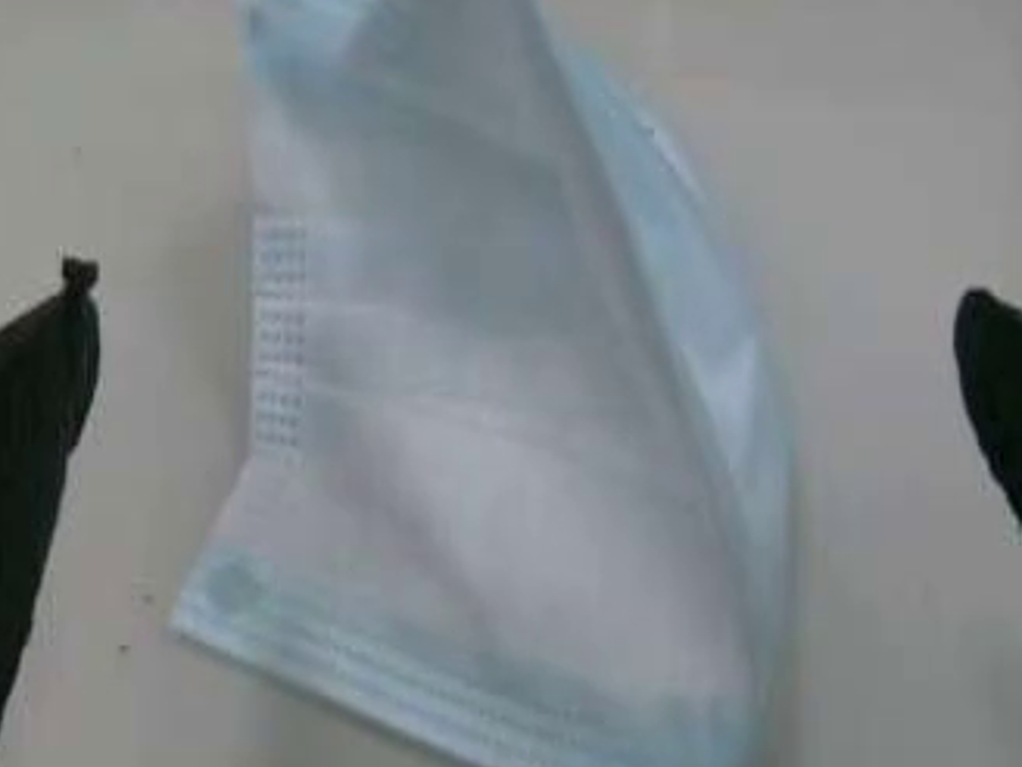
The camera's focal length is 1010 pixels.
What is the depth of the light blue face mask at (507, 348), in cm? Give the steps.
Real size: about 9.0 cm
Edge pixels: (252, 325), (773, 373)
Size in the image = sqrt((773 - 252)^2 + (373 - 325)^2) = 523 px
Depth = focal length * real size / size in the image = 1010 * 9.0 / 523 = 17.4 cm
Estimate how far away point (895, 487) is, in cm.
15.6
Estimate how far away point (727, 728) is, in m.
0.138
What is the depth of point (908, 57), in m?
0.214
